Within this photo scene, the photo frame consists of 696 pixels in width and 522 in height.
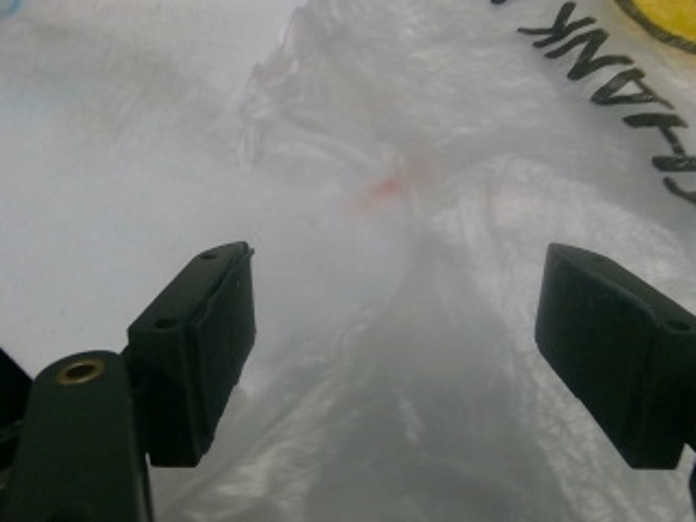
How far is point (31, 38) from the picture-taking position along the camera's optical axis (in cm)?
24.8

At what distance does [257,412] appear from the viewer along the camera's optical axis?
0.409 feet

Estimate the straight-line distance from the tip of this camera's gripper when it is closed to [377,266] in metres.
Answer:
0.034

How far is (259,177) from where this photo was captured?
0.173 metres

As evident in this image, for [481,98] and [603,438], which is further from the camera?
[481,98]

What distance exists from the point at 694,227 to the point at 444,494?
0.112 metres

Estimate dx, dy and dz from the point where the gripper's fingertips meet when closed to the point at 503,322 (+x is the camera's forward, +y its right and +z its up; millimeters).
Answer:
(19, 32, -11)

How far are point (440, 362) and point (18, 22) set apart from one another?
0.289m

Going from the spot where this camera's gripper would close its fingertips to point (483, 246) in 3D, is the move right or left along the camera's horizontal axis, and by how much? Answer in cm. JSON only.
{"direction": "right", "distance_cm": 3.1}

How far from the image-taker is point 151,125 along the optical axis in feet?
0.646

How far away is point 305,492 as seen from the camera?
4.45 inches

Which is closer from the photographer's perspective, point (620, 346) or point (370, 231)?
point (620, 346)

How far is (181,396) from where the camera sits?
0.226ft

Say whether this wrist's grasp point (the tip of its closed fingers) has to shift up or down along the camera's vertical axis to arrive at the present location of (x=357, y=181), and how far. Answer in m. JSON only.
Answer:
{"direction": "up", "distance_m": 0.034}

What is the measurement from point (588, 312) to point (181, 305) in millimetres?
70

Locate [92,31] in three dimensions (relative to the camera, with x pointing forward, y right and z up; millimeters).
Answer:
(246, -132, 119)

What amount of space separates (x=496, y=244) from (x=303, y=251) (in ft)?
0.199

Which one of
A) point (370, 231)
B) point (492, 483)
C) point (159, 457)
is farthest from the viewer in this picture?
point (370, 231)

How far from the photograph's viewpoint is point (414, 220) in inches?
6.06

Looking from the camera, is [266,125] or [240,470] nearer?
[240,470]

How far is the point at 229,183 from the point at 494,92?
0.109 m

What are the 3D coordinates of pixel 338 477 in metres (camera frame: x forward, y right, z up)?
(0.114, -0.002, -0.052)

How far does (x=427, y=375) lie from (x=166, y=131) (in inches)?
5.64

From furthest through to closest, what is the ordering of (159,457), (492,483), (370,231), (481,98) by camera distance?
1. (481,98)
2. (370,231)
3. (492,483)
4. (159,457)

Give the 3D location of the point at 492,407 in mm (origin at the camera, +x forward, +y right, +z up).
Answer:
(119, 37, -37)

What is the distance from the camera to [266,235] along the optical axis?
6.17 inches

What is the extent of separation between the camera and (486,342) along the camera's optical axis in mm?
129
